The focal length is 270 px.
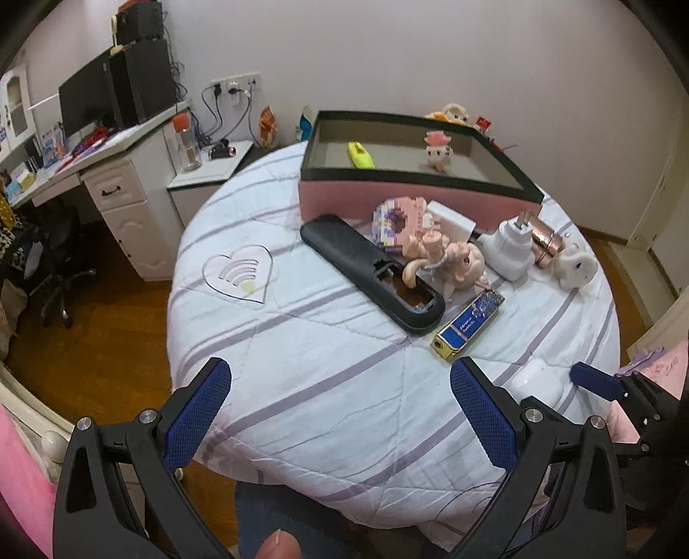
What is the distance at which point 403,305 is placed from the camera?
7.35 inches

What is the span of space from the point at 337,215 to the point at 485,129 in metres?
1.220

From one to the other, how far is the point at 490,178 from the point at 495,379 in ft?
1.053

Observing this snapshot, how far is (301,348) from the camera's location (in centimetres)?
17.5

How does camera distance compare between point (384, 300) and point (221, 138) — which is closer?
point (384, 300)

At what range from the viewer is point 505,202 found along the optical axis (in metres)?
0.238

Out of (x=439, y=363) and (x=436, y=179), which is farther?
(x=436, y=179)

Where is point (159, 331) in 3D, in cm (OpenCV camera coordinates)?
(-77.2, 21.0, 95.1)

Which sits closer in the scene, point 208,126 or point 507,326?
point 507,326

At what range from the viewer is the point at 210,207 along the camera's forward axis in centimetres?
28.2

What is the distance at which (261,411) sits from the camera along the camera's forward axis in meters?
0.147

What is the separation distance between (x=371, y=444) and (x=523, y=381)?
0.403 ft

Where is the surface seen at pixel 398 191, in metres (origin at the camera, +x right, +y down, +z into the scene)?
(0.058, -0.087, 0.239)

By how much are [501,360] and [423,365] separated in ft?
0.213

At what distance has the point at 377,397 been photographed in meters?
0.154

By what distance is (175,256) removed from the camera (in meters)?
1.007

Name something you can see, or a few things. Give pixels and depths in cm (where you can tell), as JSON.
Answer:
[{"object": "desk", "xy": [103, 172]}, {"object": "pink open box", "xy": [414, 172], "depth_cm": 22.5}, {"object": "small figurine", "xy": [437, 151], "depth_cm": 32.0}, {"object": "white striped cloth", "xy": [345, 366], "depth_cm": 16.7}]

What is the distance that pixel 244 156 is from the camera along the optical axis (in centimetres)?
104.0
